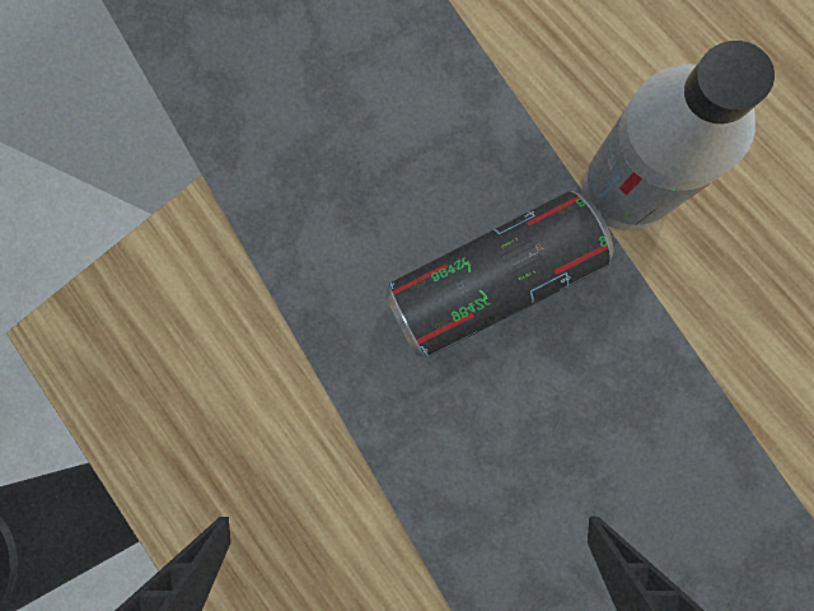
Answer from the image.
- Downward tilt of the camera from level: 81 deg
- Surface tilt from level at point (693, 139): 58 deg
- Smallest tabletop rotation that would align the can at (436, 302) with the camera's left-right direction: 27 deg
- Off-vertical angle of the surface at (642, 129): 32 deg
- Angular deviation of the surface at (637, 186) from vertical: 0 deg
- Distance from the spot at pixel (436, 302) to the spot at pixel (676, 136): 0.14 meters
